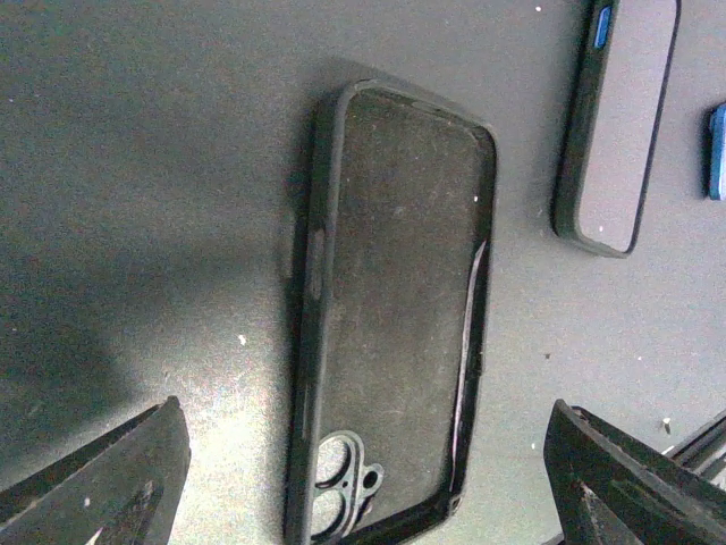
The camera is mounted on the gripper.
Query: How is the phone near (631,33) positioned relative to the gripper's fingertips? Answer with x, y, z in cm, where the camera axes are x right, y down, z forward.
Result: [12.7, -14.9, 11.5]
